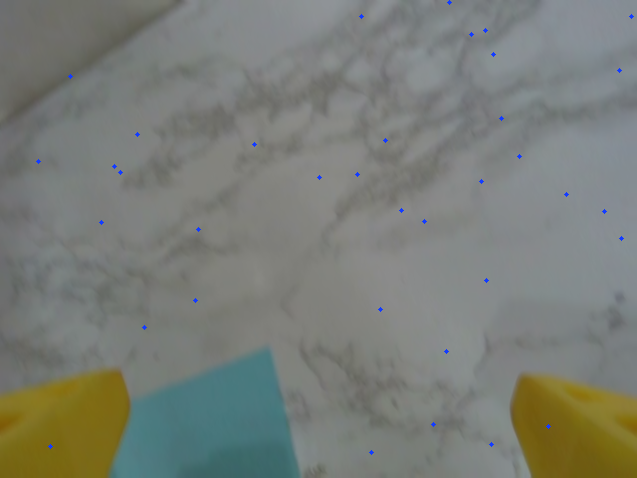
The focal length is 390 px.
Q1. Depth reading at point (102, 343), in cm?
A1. 27.9 centimetres

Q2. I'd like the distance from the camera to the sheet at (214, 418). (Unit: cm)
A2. 22.2 centimetres

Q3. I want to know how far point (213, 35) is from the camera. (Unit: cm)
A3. 32.6 centimetres

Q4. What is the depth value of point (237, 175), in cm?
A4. 26.8 centimetres

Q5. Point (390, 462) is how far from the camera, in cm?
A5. 17.6 centimetres

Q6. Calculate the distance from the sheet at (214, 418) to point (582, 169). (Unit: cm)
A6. 22.8 centimetres

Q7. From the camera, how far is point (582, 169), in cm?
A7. 17.7 centimetres

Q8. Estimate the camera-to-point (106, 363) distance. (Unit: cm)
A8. 27.2 centimetres

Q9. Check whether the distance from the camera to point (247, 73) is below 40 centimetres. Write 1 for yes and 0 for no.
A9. 1

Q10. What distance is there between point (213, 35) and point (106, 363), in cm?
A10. 27.1 centimetres

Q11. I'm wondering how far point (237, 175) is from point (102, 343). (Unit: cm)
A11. 15.5 centimetres

